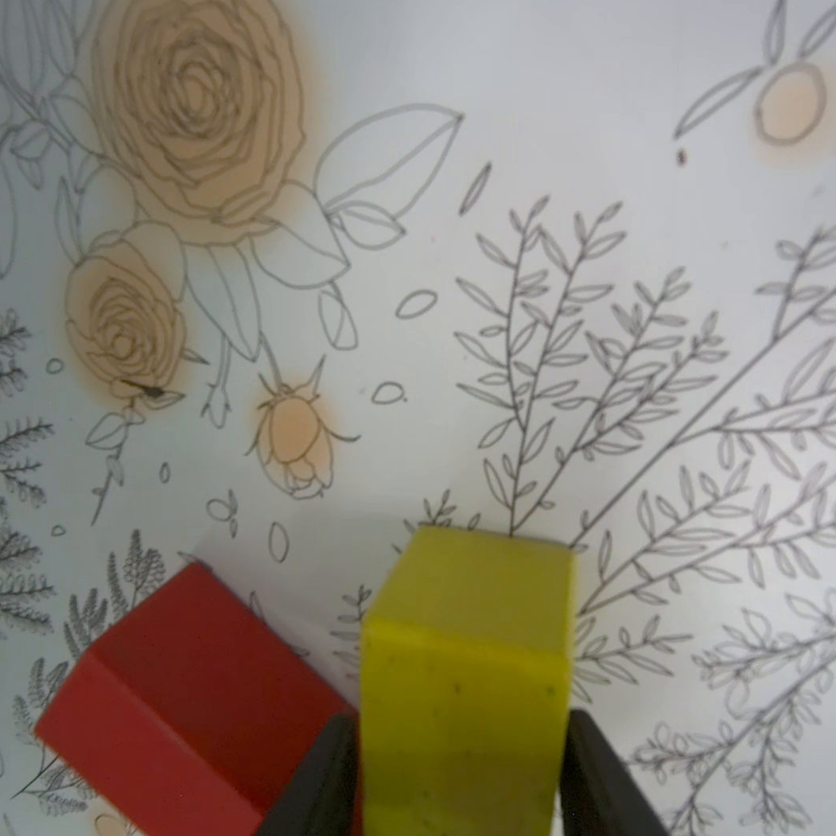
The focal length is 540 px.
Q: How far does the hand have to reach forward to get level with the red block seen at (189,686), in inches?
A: 0.2 in
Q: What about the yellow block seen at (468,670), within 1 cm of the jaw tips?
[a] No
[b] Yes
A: a
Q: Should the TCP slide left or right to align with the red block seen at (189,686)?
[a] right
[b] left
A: b
